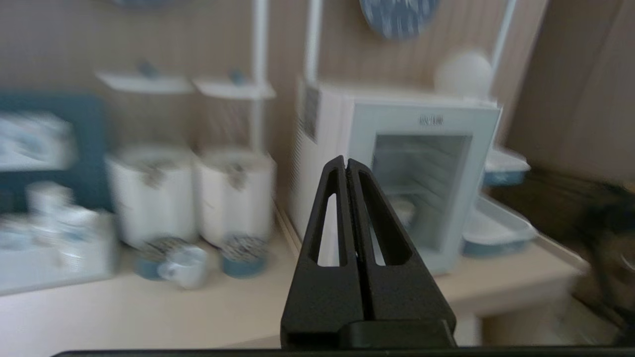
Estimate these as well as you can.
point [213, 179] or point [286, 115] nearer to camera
Point [213, 179] is nearer.
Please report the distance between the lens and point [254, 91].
I'd say 0.762 m.
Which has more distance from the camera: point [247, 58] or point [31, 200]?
Point [247, 58].
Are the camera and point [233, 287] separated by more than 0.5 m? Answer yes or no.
Yes
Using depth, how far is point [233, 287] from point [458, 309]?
I'd say 0.566 m.
